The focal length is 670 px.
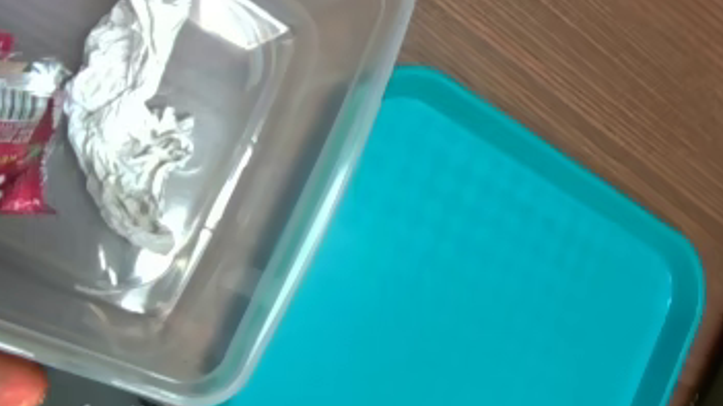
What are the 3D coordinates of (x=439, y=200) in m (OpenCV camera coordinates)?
(0.045, -0.001, 0.384)

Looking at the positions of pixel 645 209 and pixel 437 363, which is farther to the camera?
pixel 645 209

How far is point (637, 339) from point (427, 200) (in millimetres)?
194

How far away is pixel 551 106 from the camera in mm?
420

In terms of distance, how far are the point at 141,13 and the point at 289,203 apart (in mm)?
96

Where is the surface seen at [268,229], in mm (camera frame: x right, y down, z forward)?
(-39, 12, 282)

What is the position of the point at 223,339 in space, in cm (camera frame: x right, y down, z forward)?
(-5.3, 5.2, 25.3)

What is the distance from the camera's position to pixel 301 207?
0.247m

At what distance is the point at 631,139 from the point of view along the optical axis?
0.450 meters

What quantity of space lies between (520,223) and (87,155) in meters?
0.248

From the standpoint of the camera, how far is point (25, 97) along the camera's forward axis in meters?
0.270

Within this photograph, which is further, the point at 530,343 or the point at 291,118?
the point at 530,343

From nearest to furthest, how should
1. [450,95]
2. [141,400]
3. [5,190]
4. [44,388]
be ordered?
[5,190] → [44,388] → [141,400] → [450,95]

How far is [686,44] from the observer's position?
469mm

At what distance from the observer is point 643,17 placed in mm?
450

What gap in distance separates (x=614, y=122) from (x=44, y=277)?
35.1 cm

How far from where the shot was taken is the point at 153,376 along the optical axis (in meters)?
0.225

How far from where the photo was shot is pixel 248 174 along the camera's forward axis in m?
0.336

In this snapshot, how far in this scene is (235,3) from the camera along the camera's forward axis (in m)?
0.330

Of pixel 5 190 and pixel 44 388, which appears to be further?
pixel 44 388

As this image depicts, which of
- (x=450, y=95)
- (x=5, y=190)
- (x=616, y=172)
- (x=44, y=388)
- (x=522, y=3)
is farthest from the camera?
(x=616, y=172)

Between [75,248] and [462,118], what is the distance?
215 mm

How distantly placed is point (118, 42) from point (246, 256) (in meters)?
0.104
